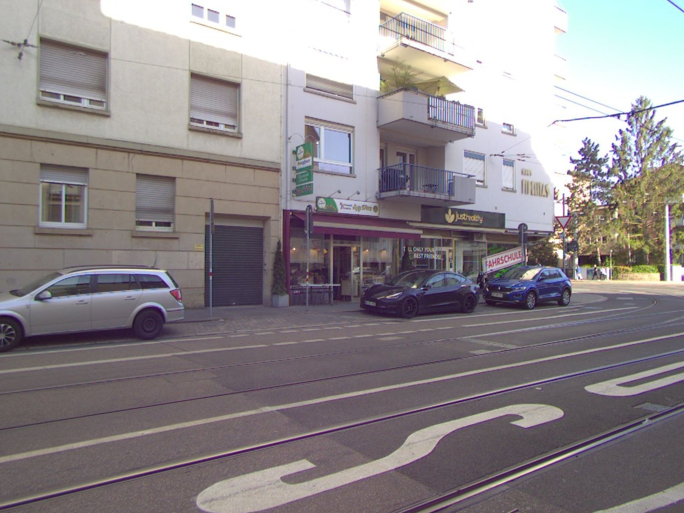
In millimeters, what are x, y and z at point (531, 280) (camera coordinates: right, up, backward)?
(7090, -890, -18702)

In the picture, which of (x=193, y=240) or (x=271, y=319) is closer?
(x=271, y=319)

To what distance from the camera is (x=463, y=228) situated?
80.8 ft

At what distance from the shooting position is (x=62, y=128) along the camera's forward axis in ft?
40.3

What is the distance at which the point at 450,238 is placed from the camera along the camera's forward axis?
2385 cm

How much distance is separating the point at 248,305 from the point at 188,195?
3.83 m

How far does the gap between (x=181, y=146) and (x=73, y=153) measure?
303cm

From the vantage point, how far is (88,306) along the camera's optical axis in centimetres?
921

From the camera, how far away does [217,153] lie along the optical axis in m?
14.9

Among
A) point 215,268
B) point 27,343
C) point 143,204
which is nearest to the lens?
point 27,343

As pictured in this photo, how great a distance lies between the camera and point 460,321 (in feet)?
41.8

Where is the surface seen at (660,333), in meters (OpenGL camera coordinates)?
(6.64, -1.55, -10.66)

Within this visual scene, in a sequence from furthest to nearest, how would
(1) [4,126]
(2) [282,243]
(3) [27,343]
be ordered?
(2) [282,243], (1) [4,126], (3) [27,343]

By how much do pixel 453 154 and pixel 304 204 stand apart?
32.7 ft

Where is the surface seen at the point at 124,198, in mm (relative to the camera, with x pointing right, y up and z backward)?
(-6264, 1597, -13235)

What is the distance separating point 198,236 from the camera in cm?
1469

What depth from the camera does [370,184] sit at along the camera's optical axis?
62.9 feet

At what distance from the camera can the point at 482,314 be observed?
579 inches

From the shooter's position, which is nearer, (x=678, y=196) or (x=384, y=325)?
(x=384, y=325)

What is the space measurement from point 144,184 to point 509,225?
18.4 meters

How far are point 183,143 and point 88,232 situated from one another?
12.6ft

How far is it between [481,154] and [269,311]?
47.7 ft

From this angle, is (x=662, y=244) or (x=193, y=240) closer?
(x=193, y=240)
